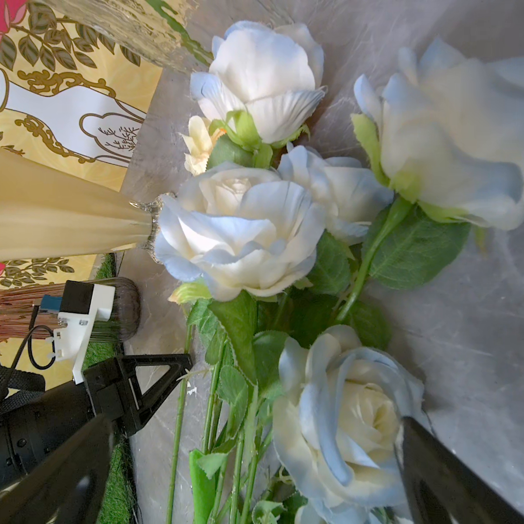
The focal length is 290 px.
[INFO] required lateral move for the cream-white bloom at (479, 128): right
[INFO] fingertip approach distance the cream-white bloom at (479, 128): 5 cm
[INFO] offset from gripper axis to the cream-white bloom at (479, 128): 8 cm right, 8 cm up
